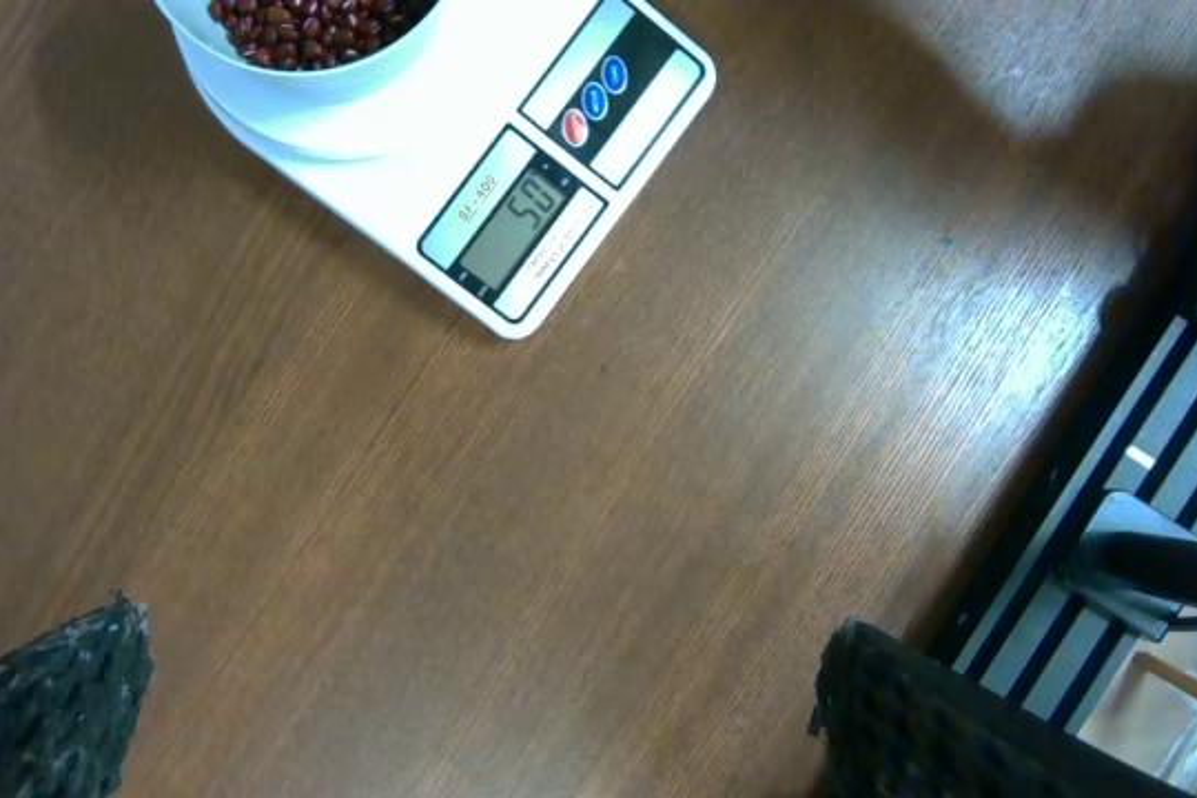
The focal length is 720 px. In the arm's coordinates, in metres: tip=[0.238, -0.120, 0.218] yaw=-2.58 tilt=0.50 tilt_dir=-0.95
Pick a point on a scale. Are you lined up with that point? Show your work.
Scale: pixel (482, 162)
Going straight down, the gripper lands at: (510, 499)
Offset right in the image ~ -0.013 m
Offset up in the image ~ 0.144 m
Image right, in the arm's axes = (cos(yaw), sin(yaw)) = (cos(-2.58), sin(-2.58)) = (-0.846, -0.533)
Image up, in the arm's axes = (-sin(yaw), cos(yaw)) = (0.533, -0.846)
Move = offset right * image right + offset up * image up = -0.013 * (-0.846, -0.533) + 0.144 * (0.533, -0.846) = (0.088, -0.115) m
Target = tip + move = (0.238, -0.120) + (0.088, -0.115) = (0.326, -0.235) m
Distance to move = sqrt(0.088**2 + (-0.115)**2) = 0.145 m
Lined up (within 0.02 m)? 0.145 >= 0.02, so no
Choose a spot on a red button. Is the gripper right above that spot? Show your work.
Red button: pixel (575, 123)
Going straight down, the gripper lands at: (510, 499)
Offset right in the image ~ 0.026 m
Offset up in the image ~ 0.164 m
Image right, in the arm's axes = (cos(yaw), sin(yaw)) = (cos(-2.58), sin(-2.58)) = (-0.846, -0.533)
Image up, in the arm's axes = (-sin(yaw), cos(yaw)) = (0.533, -0.846)
Move = offset right * image right + offset up * image up = 0.026 * (-0.846, -0.533) + 0.164 * (0.533, -0.846) = (0.065, -0.153) m
Target = tip + move = (0.238, -0.120) + (0.065, -0.153) = (0.303, -0.273) m
Distance to move = sqrt(0.065**2 + (-0.153)**2) = 0.166 m
Lined up (within 0.02 m)? 0.166 >= 0.02, so no
